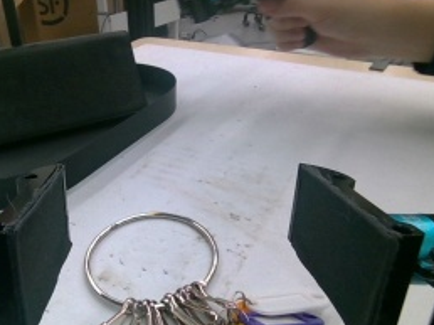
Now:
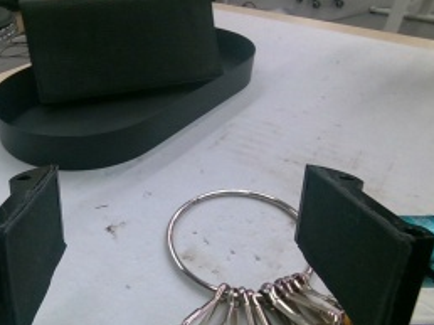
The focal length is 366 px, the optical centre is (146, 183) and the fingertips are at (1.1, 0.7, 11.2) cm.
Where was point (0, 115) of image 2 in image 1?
out of view
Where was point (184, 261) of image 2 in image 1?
[99, 282]
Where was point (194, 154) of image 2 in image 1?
[117, 183]
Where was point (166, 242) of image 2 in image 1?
[84, 266]
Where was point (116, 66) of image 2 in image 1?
[47, 109]
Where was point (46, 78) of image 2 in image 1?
out of view
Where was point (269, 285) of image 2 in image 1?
[170, 295]
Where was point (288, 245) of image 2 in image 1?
[193, 257]
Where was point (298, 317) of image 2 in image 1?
[191, 320]
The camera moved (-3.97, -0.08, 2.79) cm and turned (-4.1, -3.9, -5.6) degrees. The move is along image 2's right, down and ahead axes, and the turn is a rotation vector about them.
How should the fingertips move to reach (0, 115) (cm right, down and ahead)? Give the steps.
Match in image 1: out of view, so can't triangulate
Estimated depth ≈ 31.1 cm
Right of the camera = (x - centre x) · depth / focal length = (0 - 146) · 31.1 / 366 = -12.4 cm
Down from the camera = (y - centre y) · depth / focal length = (115 - 183) · 31.1 / 366 = -5.8 cm
Offset = (right, down, depth) - fingertips = (-12.4, -5.8, 31.1) - (1.1, 0.7, 11.2) = (-13.5, -6.5, 19.9) cm
Between the fingers? no
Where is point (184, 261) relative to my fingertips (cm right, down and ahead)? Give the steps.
Match in image 1: (99, 282)
Lens distortion: small
Without the rotation = (99, 282) rotated by (4.1, 3.9, 5.6) degrees = (117, 250)
Parallax in x = 117 - 184 = -67 px
Pixels from centre = 117 - 146 = -29 px
Depth = (focal length · move right - pixels from centre · move ahead) / parallax = (366 · (-3.97) - (-29) · 2.79) / (-67) = (-1453.02 - (-80.91)) / (-67) = -1372.11 / (-67) = 20.5 cm
Right of the camera = (x - centre x) · depth / focal length = (184 - 146) · 20.5 / 366 = 2.1 cm
Down from the camera = (y - centre y) · depth / focal length = (261 - 183) · 20.5 / 366 = 4.4 cm
Offset = (right, down, depth) - fingertips = (2.1, 4.4, 20.5) - (1.1, 0.7, 11.2) = (1.0, 3.7, 9.3) cm
Between the fingers? no
